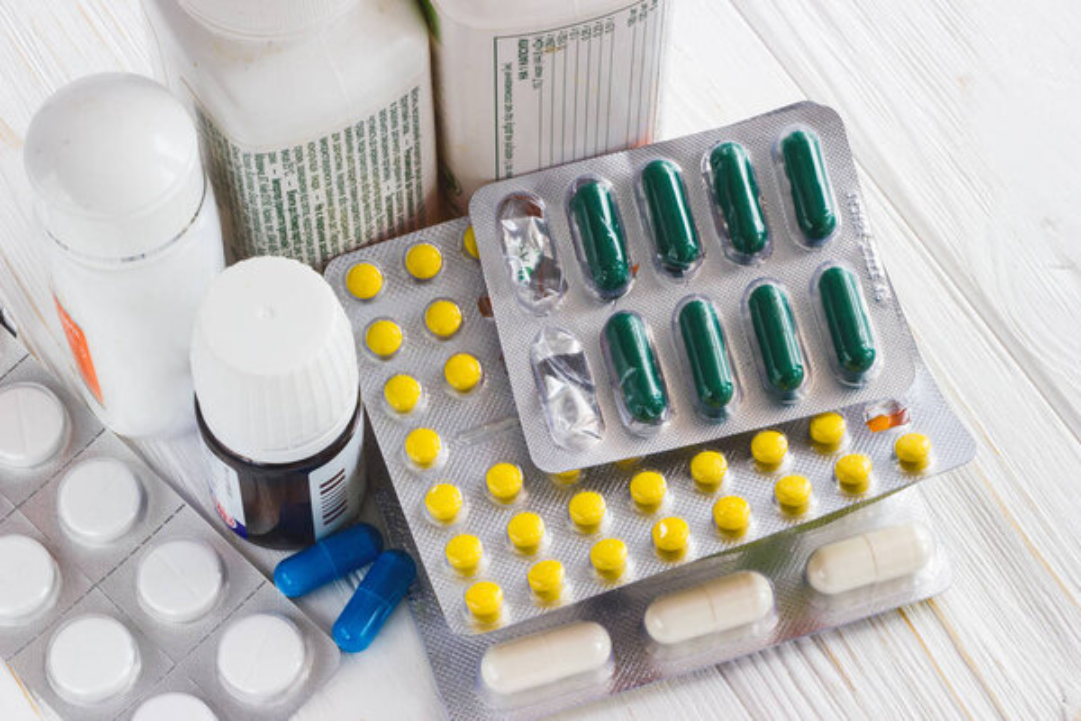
Tell me if the yellow pill blister pack at pixel x=586, y=512 would slide into a 3 cm opening without touching the sides. Write 1 for yes and 0 for no.
0
Tell me if the white bottle cap at pixel x=274, y=361 would slide into a 6.4 cm opening without touching the sides. Write 1 for yes and 0 for no.
1
Tell me if the green capsule blister pack at pixel x=690, y=291 would slide into a 3.2 cm opening without touching the sides. Write 1 for yes and 0 for no.
0
The yellow pill blister pack at pixel x=586, y=512: how long? Roughly is fine.
roughly 10 cm
What depth does the camera see the green capsule at pixel x=602, y=238 at? Roughly is fine.
roughly 42 cm
how far between the tall white bottle at pixel x=125, y=242 and the green capsule at pixel x=602, y=238
Roughly is fine.
roughly 8 cm
